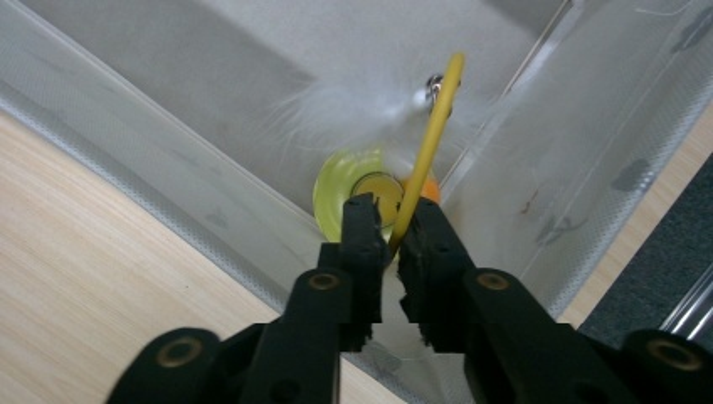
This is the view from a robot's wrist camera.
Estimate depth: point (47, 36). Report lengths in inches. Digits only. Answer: 11.9
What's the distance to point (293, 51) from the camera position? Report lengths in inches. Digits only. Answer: 11.8
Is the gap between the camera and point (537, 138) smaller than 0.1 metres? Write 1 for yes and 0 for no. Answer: 0
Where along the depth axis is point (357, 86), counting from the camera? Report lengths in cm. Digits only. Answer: 30.0
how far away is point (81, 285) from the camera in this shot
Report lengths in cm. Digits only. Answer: 31.8
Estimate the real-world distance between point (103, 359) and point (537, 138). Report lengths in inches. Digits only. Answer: 15.2
